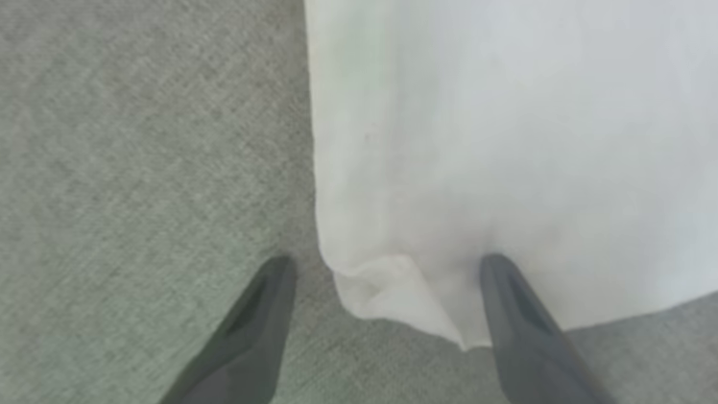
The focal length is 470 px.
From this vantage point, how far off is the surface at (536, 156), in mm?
97 mm

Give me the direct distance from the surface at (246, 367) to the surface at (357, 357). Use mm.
34 mm

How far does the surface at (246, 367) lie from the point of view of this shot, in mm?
78 mm

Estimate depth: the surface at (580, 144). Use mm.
96 mm

